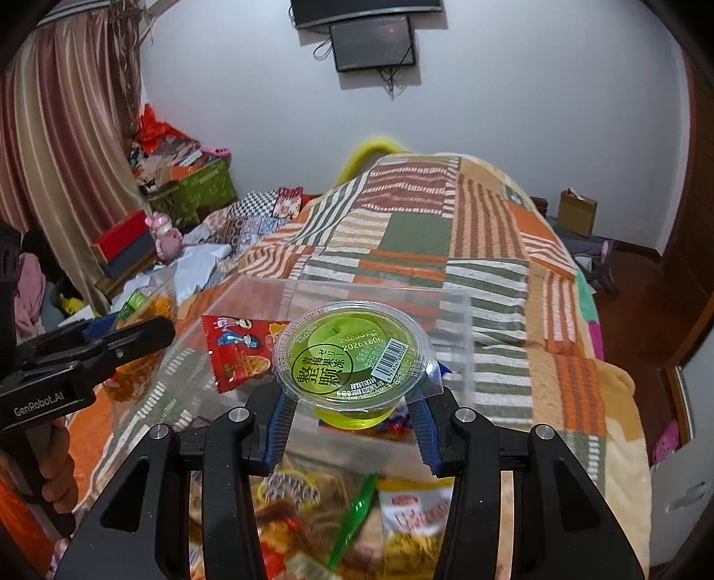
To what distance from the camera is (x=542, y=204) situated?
71.4cm

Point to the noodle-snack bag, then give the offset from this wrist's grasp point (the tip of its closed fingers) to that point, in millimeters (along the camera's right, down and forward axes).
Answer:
(147, 312), offset (-125, -27, 8)

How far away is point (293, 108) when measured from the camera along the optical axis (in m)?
1.279

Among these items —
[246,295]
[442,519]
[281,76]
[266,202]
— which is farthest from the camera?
[281,76]

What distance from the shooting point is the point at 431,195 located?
0.488 metres

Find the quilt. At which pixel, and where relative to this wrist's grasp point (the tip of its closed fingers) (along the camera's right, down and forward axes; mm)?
[446,232], offset (157, -140, 293)

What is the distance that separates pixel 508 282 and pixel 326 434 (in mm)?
308

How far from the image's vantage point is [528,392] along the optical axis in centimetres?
21.1

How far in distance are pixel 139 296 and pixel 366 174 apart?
55.6 centimetres

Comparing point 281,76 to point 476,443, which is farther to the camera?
point 281,76

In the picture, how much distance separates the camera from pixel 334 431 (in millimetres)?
150

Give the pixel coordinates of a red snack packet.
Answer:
(236, 348)

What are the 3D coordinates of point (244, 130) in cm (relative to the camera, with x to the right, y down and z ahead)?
(-66.2, -104.7, 142.3)

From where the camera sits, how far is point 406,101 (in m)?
1.130

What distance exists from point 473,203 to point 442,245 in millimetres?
140

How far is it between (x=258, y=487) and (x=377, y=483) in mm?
88

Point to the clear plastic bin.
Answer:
(451, 330)

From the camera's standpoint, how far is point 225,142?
149.6 centimetres

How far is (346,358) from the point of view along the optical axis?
0.097m

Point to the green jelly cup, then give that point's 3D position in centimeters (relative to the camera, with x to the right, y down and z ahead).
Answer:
(352,352), at (0.1, 2.0, 9.9)

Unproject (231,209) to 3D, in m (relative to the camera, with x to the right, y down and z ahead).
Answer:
(-0.491, -0.361, 1.041)

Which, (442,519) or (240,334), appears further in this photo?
(240,334)
